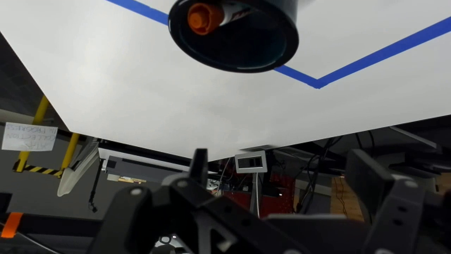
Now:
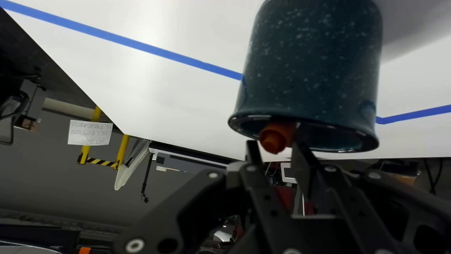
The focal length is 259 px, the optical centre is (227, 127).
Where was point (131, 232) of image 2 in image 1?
on the gripper
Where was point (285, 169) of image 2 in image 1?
[239, 160]
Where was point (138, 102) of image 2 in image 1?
[86, 77]
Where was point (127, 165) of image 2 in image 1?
[72, 168]
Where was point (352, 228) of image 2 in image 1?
on the gripper
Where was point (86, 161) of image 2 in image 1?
[24, 168]
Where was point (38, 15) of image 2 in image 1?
out of view
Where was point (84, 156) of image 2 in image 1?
[22, 163]
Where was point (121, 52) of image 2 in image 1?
out of view
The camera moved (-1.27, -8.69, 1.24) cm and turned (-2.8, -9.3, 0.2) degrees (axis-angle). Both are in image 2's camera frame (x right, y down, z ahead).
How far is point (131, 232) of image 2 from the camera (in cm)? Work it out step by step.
Match in image 1: it moves with the camera, so can't triangulate
Estimated depth: about 8.6 cm
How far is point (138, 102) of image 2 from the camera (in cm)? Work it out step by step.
Match in image 1: (86, 77)
Lens distortion: small
Without the rotation = (86, 77) rotated by (2.8, 9.3, -0.2) degrees = (135, 68)
Shift in y = 68 - 102 = -34 px
Pixels from centre = 68 - 127 = -59 px
Depth = (focal length * move down - pixels from centre * move ahead) / shift = (259 * (-8.69) - (-59) * 1.24) / (-34) = (-2250.71 - (-73.16)) / (-34) = -2177.55 / (-34) = 64.0 cm
